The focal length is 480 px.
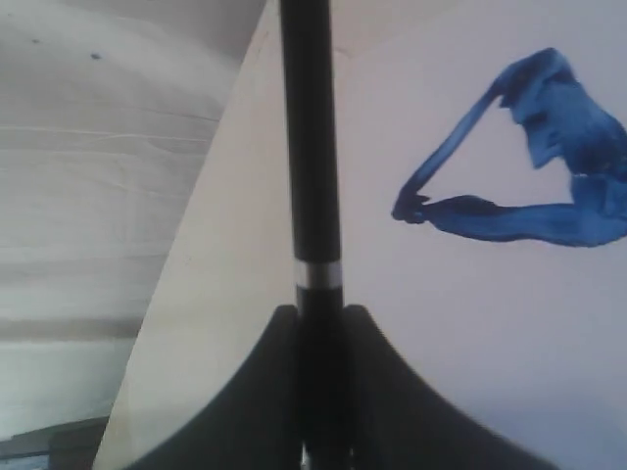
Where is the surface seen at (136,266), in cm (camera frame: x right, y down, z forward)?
(-39.4, 11.7, 108.9)

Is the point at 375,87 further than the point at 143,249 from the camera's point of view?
No

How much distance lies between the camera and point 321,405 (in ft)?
0.336

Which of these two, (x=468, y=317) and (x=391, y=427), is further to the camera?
(x=468, y=317)

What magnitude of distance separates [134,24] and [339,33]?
12.53 inches

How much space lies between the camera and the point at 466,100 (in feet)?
0.820

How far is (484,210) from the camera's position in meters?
0.238

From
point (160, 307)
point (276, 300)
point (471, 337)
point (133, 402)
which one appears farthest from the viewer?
point (133, 402)

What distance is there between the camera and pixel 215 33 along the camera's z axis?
1.975 ft

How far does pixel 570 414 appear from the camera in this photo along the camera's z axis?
0.197 meters

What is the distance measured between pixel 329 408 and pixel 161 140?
0.718m

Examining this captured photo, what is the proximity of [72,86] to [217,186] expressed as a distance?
23.0 cm

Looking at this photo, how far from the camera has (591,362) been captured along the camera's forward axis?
0.624 feet

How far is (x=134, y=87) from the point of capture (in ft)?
2.156

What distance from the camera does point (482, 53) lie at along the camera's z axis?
24.3 centimetres

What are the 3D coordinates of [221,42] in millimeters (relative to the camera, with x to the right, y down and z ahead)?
(-115, -218, 615)

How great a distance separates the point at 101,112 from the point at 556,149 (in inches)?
24.94

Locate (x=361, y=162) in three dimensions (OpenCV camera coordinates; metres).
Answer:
(0.034, -0.036, 0.333)

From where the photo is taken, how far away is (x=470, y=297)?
0.803 ft

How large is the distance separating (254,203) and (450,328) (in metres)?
0.294

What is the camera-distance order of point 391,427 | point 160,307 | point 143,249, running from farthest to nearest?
point 143,249
point 160,307
point 391,427

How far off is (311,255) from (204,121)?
0.685 metres
